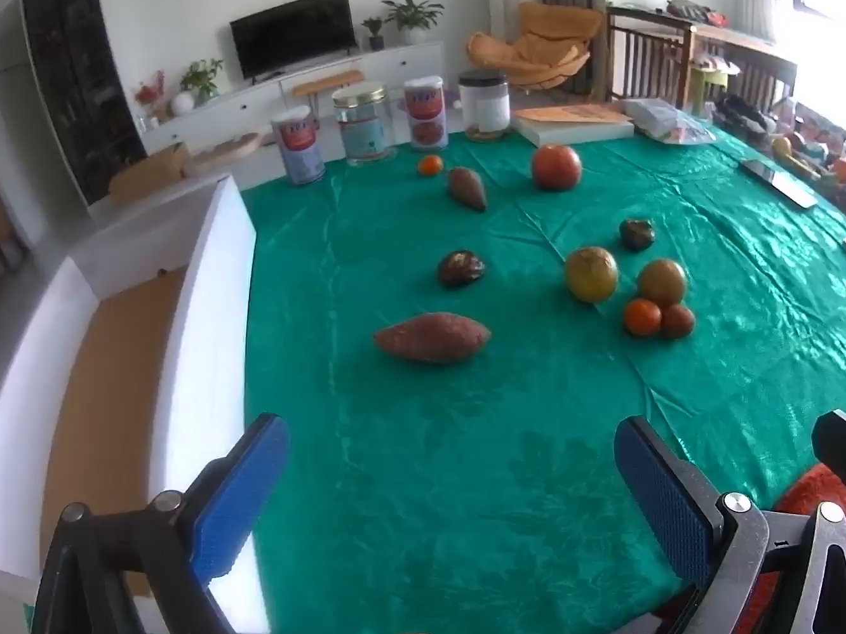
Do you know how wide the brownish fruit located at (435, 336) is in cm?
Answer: 3.9 centimeters
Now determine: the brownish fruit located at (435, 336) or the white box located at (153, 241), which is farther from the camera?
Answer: the white box
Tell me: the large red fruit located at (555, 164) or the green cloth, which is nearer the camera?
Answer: the green cloth
